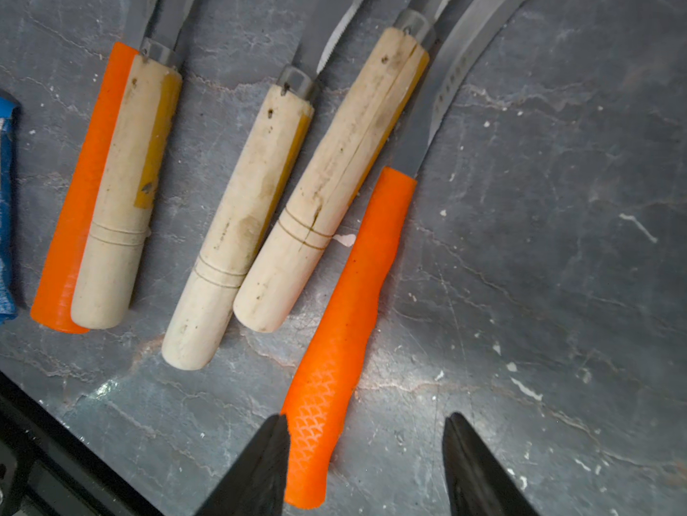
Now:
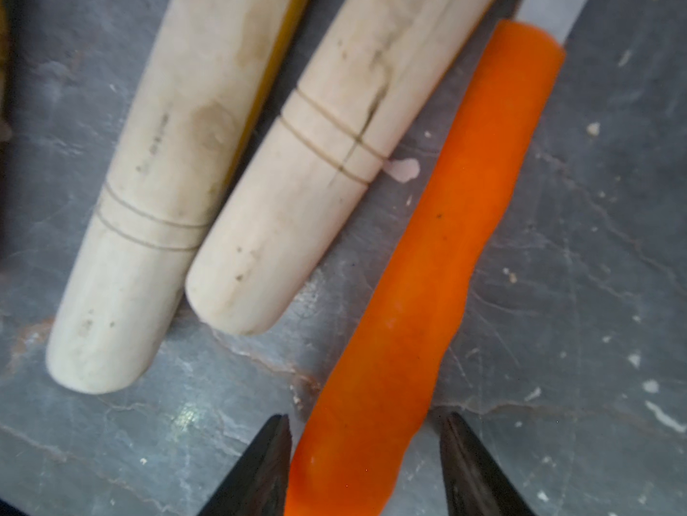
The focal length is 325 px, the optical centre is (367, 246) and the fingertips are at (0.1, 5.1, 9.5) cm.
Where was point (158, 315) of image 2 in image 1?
[219, 323]
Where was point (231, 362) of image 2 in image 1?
[257, 361]
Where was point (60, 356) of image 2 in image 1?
[169, 345]
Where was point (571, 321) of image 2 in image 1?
[453, 324]
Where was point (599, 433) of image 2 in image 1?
[486, 403]
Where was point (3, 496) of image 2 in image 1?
[113, 466]
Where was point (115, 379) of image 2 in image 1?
[195, 361]
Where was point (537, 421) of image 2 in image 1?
[445, 395]
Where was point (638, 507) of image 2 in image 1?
[525, 462]
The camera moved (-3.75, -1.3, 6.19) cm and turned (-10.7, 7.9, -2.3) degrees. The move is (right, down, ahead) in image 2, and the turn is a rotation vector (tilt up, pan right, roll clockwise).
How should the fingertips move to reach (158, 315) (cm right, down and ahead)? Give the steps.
Match in image 1: (219, 323)
Lens distortion: small, but non-square pixels can throw off triangulation
Estimated depth: about 8.0 cm
Right of the camera = (x - centre x) * depth / focal length = (158 - 367) * 8.0 / 325 = -5.1 cm
Down from the camera = (y - centre y) * depth / focal length = (315 - 246) * 8.0 / 325 = 1.7 cm
Offset = (right, down, depth) - fingertips = (-5.1, 1.7, 8.0) - (0.1, 5.1, 9.5) = (-5.2, -3.4, -1.5) cm
Is that point where the fingertips would close? no
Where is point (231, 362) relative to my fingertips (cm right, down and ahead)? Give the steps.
Match in image 1: (257, 361)
Lens distortion: small
With the camera's turn undone = (257, 361) rotated by (10.7, -7.9, 2.3) degrees = (207, 295)
Disparity in y = 295 - 362 = -67 px
Pixels from centre = 295 - 246 = 49 px
Depth = (focal length * move down - pixels from centre * move ahead) / disparity = (325 * (-1.3) - 49 * 6.19) / (-67) = (-422.5 - 303.31) / (-67) = -725.81 / (-67) = 10.8 cm
Right of the camera: about -4.5 cm
Down from the camera: about 3.6 cm
Offset = (right, down, depth) - fingertips = (-4.5, 3.6, 10.8) - (0.1, 5.1, 9.5) = (-4.6, -1.5, 1.3) cm
Is that point where the fingertips would close? no
